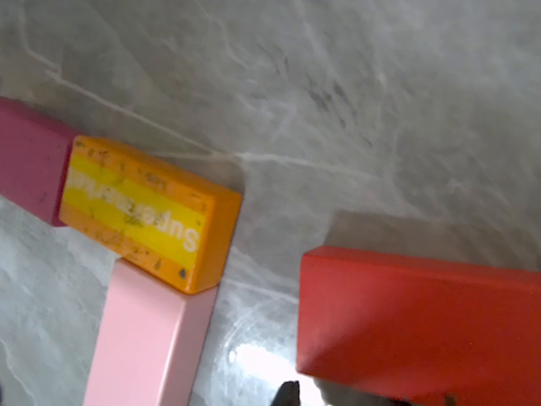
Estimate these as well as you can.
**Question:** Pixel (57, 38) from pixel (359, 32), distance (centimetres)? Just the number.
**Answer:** 12.1

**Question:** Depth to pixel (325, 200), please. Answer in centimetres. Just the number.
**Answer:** 10.2

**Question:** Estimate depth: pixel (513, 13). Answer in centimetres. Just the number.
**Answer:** 7.6

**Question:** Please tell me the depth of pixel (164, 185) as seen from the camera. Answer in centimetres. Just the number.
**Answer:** 11.2

